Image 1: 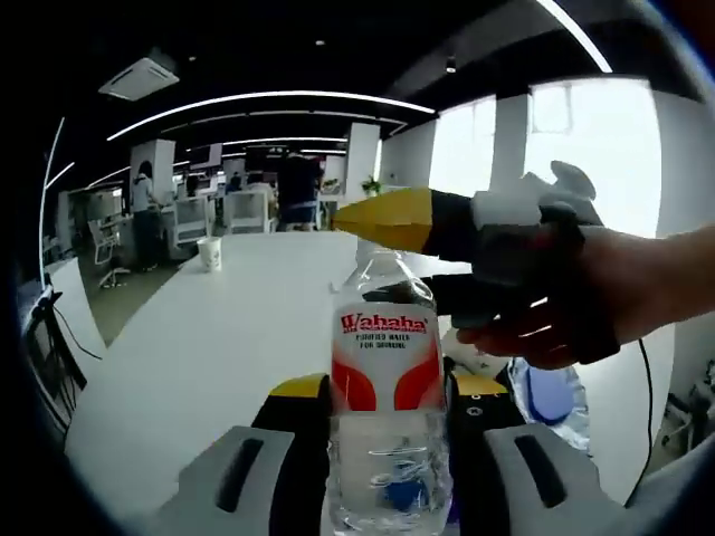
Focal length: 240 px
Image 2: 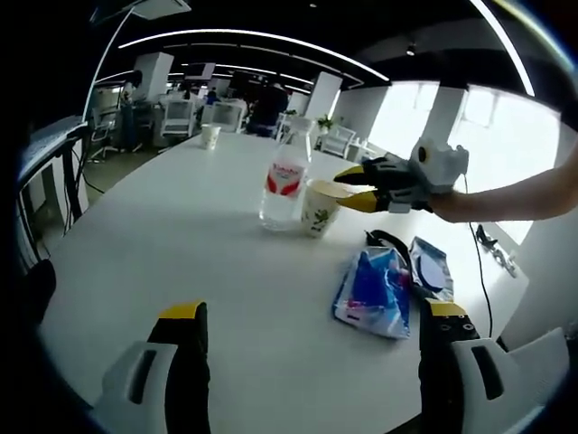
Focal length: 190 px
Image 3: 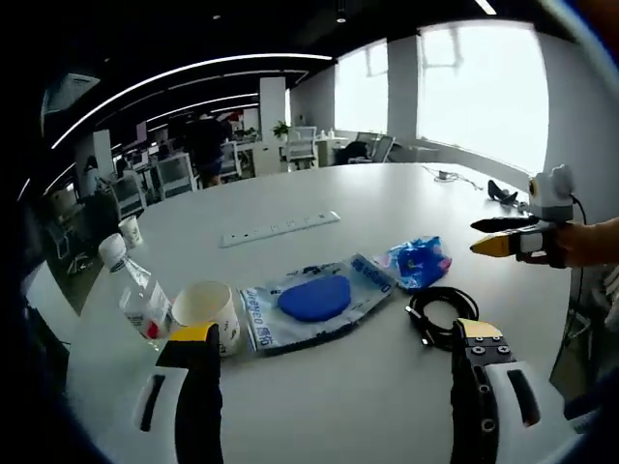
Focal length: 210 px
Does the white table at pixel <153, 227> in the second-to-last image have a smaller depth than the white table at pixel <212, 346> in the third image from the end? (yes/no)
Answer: Yes
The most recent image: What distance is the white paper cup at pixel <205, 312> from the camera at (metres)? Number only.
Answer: 0.21
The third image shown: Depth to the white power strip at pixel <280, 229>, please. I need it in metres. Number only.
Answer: 0.48
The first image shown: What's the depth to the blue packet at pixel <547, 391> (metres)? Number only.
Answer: 0.21
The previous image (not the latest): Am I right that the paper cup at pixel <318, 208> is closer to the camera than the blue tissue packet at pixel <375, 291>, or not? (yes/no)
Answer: No
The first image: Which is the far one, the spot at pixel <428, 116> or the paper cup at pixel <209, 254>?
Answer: spot at pixel <428, 116>
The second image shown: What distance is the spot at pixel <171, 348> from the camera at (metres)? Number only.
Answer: 0.11
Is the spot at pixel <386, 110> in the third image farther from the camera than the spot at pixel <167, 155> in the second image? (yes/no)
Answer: Yes
